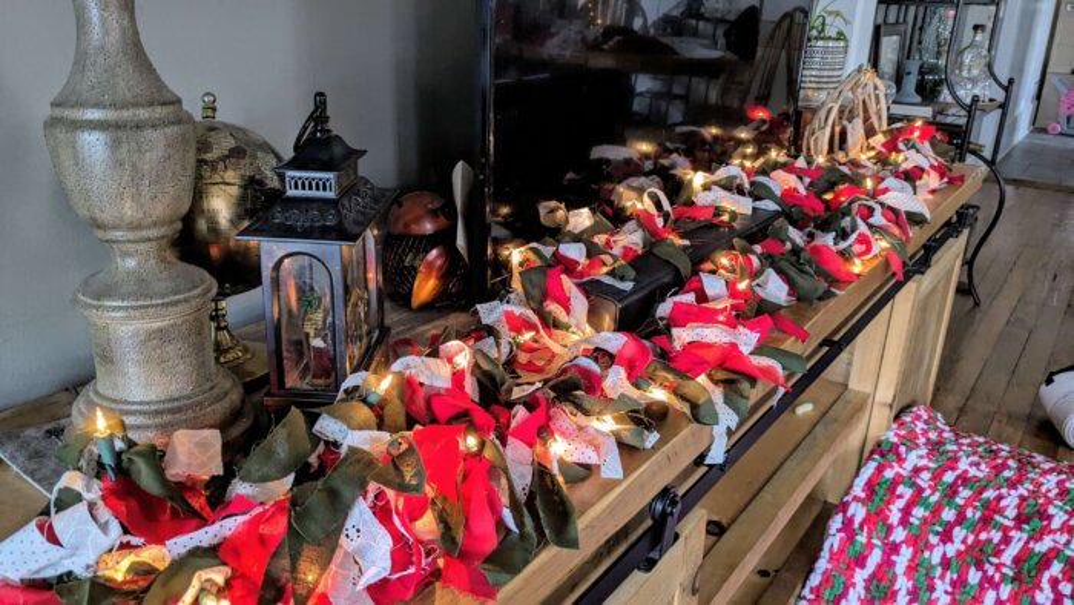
Which one is deeper in the image, the black metal lantern at (319, 267) or the knitted blanket at (950, 524)?
A: the black metal lantern
B: the knitted blanket
B
Could you work out the distance between the globe stand at (238, 350) and the black metal lantern at (319, 267)?
A: 0.50 metres
B: 0.98 metres
C: 1.89 metres
D: 0.26 metres
D
What's the distance to the driftwood decor piece at (849, 115) from the camera position?
A: 1.69 metres
B: 1.13 metres
C: 3.82 metres
D: 2.54 metres
D
To pick up the black metal lantern at (319, 267), how wide is it across?
A: 0.16 metres
B: 0.11 metres
B
How long is the black metal lantern at (319, 267) please?
A: 0.31 metres
B: 0.55 metres
A
